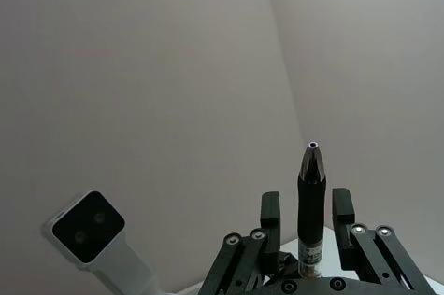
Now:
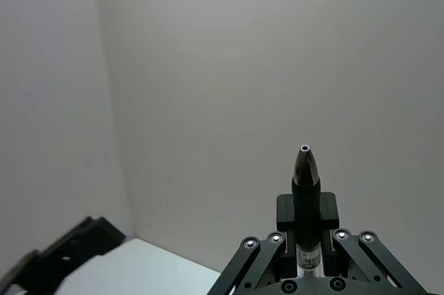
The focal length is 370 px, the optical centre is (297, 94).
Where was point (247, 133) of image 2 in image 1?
[421, 130]
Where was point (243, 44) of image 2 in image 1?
[410, 39]
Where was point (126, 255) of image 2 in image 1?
hidden
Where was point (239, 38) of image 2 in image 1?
[405, 34]
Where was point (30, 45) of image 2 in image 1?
[225, 63]
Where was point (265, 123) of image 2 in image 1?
[441, 119]
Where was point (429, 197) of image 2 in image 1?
out of view
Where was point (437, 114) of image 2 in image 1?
out of view
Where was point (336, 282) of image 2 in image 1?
on the gripper
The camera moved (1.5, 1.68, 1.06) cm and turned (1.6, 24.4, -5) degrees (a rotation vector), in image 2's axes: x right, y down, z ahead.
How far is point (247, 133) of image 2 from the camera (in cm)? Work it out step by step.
In image 1: (421, 130)
Lens distortion: small
With the camera's turn undone = (421, 130) rotated by (-1.6, -24.4, 5) degrees = (255, 142)
Shift in y = 142 − 133 = 9 px, too small to triangulate
Depth by eye ≈ 63.8 cm
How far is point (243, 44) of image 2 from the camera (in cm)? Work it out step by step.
In image 1: (410, 39)
Lens distortion: small
With the camera's turn undone = (410, 39) rotated by (-1.6, -24.4, 5) degrees = (253, 54)
Shift in x = 253 − 243 = 10 px
Pixels from centre = 253 − 297 = -44 px
Depth = (focal length × move right − pixels from centre × move ahead) ÷ shift = (370 × 1.5 − (-44) × 1.06) ÷ 10 = (555 − (-46.64)) ÷ 10 = 601.64 ÷ 10 = 60.2 cm
